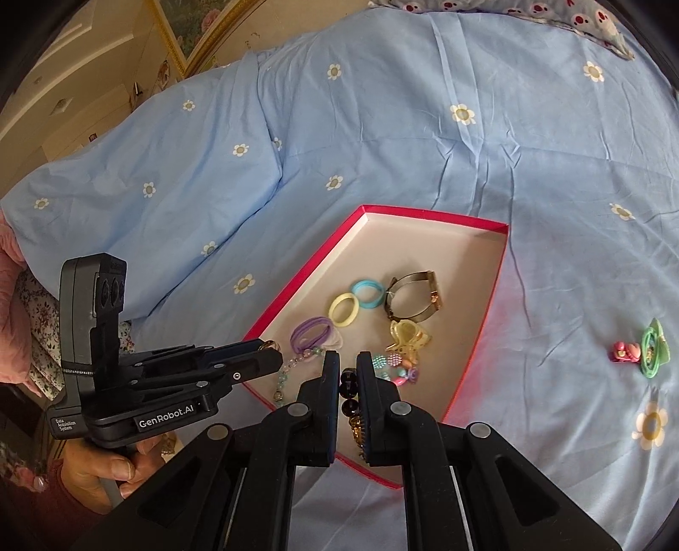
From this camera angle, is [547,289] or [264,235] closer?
[547,289]

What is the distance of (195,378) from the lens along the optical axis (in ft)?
0.434

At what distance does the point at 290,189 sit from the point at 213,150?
0.292 metres

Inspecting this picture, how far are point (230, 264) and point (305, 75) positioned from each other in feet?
1.749

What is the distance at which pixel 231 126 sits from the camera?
64.9cm

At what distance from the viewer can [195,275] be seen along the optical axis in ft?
1.810

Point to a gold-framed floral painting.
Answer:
(186, 29)

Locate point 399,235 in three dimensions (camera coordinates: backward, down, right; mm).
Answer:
(-338, -74, 73)

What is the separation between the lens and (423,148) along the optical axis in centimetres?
44.0

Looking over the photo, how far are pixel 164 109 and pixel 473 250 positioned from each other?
3.088 ft

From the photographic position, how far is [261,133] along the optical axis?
2.205 feet

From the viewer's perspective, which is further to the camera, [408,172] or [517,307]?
[408,172]

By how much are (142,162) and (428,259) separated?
0.785 meters

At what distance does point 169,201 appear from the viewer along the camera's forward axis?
1.856ft

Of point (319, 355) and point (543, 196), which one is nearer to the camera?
point (319, 355)

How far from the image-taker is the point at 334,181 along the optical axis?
1.886 feet

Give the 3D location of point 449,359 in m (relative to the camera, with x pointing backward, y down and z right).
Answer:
(-0.207, 0.059, 0.090)

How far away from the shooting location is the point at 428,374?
205mm
